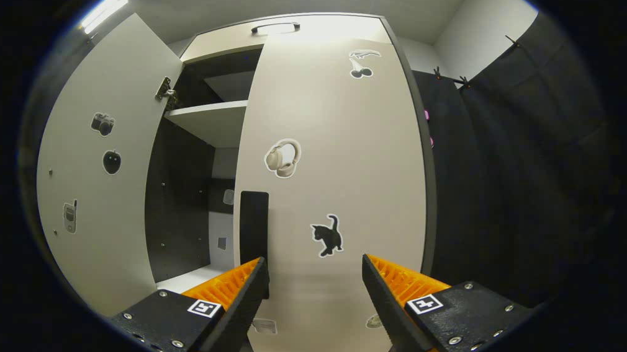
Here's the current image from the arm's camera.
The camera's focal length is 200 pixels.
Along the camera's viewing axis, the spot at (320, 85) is 275 millimeters out.
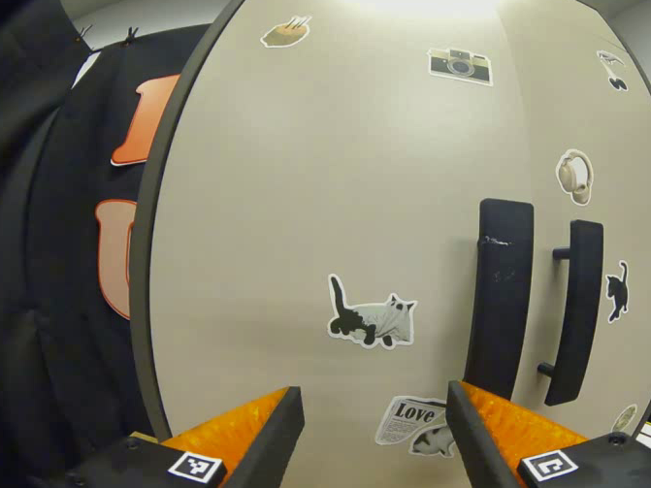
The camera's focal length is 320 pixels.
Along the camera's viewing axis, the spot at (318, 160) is 197 millimeters out.
